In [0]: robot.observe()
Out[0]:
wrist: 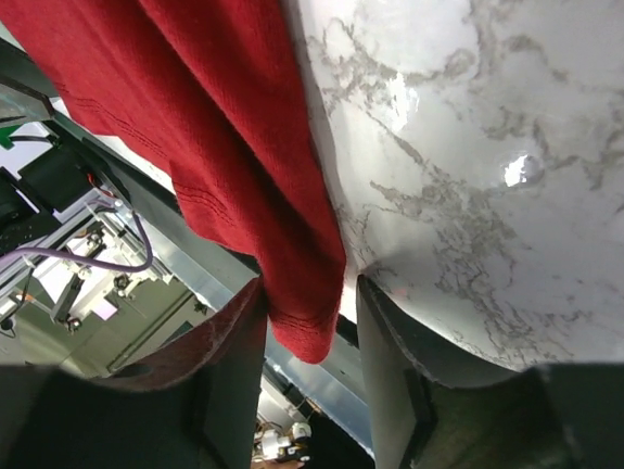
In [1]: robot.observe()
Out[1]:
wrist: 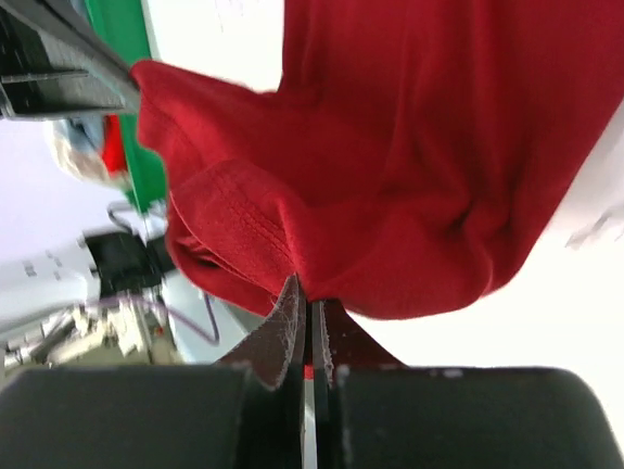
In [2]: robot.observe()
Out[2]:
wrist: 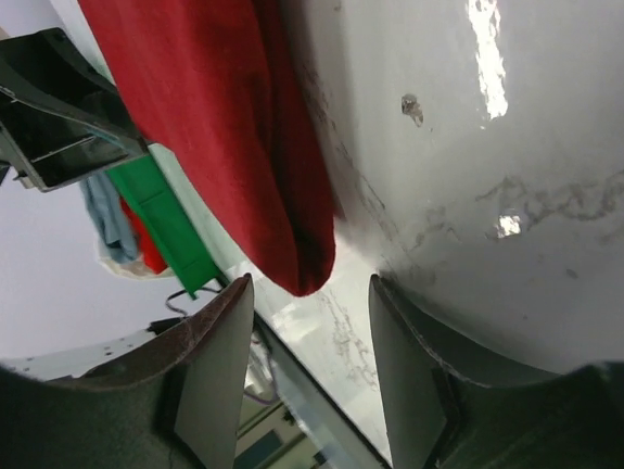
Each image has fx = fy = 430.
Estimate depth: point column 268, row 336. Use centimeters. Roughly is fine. 57
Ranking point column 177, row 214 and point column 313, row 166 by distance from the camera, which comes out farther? point column 177, row 214
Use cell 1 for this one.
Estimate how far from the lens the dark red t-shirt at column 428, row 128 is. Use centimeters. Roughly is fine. 20
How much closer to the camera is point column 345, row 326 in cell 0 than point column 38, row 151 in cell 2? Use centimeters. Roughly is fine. 7
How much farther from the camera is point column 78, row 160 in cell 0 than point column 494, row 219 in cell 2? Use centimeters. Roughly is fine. 39
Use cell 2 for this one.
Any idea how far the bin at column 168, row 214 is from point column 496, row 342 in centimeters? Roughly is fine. 59
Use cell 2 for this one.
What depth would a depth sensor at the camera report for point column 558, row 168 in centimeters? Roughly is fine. 6
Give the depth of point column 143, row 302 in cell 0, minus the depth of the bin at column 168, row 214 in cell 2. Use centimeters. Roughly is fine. 358
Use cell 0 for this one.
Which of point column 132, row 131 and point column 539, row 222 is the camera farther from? point column 132, row 131
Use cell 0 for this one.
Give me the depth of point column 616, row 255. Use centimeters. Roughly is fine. 6
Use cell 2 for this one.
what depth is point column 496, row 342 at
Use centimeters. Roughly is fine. 11
